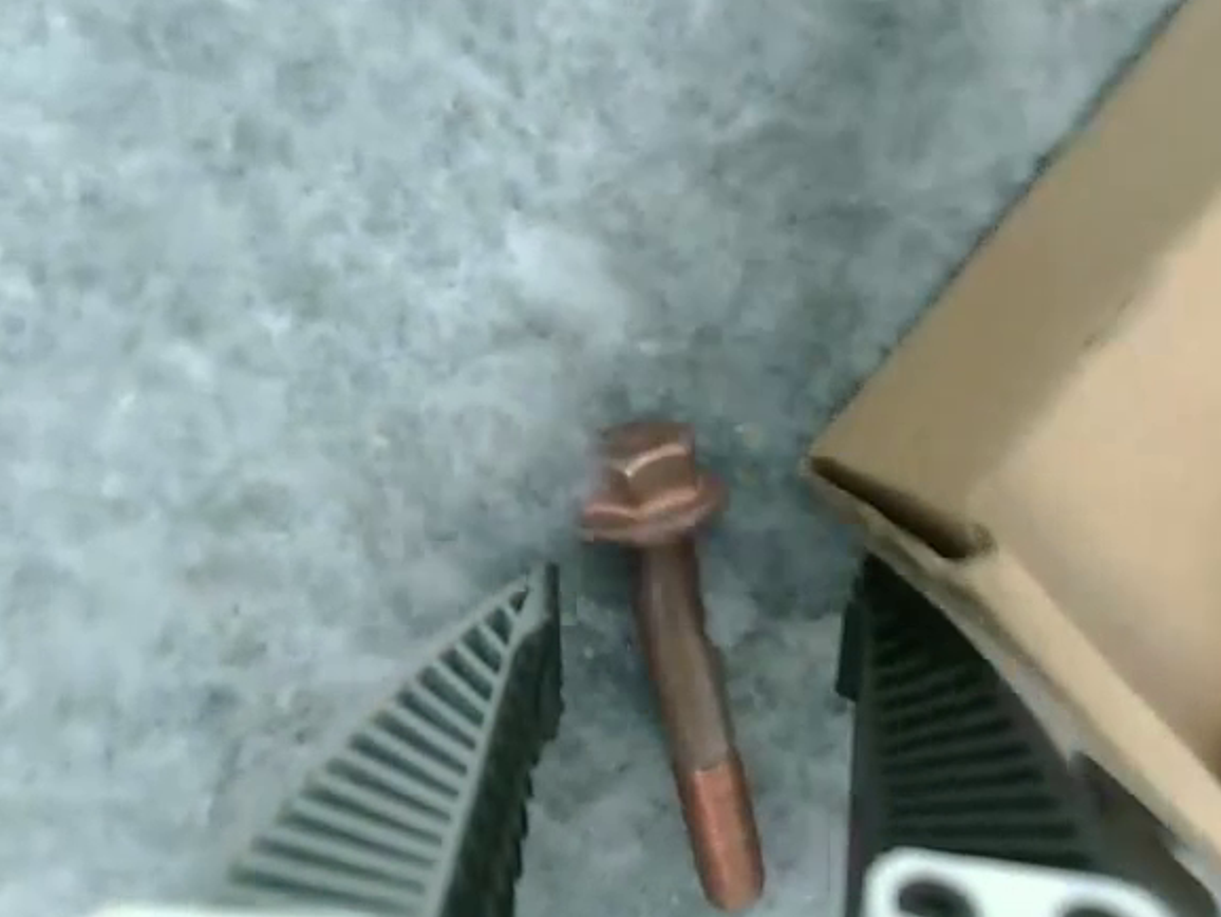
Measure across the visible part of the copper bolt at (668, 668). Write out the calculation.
True size ≈ 5.9 cm
Edge pixels: (640, 422), (689, 840)
Apparent size = sqrt((689 - 640)^2 + (840 - 422)^2) = 421 px
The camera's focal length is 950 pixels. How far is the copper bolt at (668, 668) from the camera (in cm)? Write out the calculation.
Distance = focal length * true size / apparent size = 950 * 5.9 / 421 = 13.3 cm
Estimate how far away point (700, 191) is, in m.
0.122
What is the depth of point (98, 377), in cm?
11.2
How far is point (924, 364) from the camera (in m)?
0.123
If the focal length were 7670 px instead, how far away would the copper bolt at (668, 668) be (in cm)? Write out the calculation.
Distance = focal length * true size / apparent size = 7670 * 5.9 / 421 = 107.5 cm
